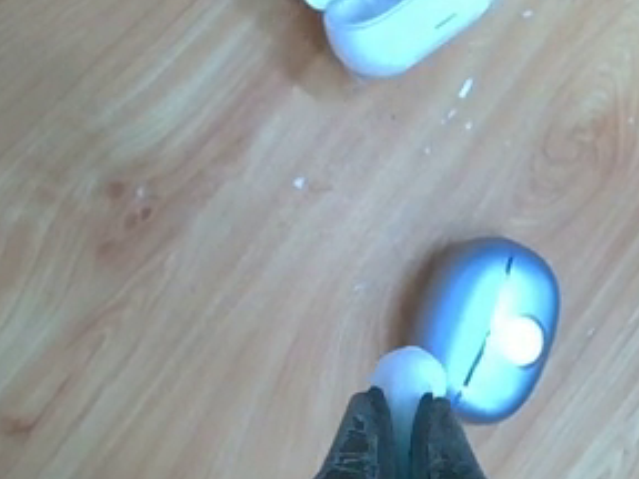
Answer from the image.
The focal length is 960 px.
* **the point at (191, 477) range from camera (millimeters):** 308
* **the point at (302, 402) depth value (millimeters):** 319
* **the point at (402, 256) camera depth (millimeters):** 332
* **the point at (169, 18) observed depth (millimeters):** 318
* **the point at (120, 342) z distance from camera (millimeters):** 306
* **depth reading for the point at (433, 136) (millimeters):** 338
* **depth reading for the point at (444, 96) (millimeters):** 341
